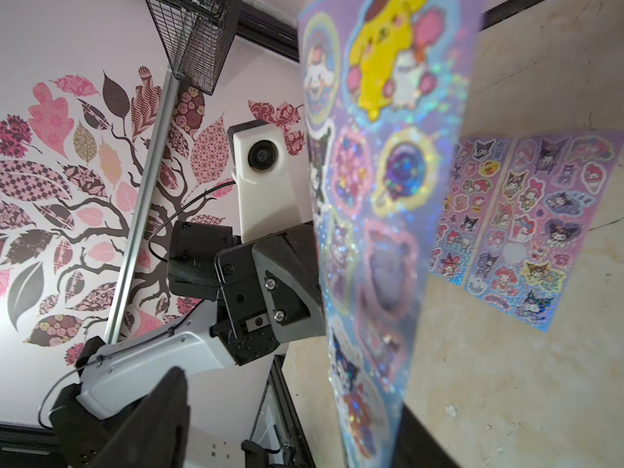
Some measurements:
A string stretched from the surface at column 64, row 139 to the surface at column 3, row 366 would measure 53cm.
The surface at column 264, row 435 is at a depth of 78cm.
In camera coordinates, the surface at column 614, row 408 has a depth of 25cm.
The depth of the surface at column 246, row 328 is 22cm.
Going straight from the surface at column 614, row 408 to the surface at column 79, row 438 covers 50cm.
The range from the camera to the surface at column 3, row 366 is 62cm.
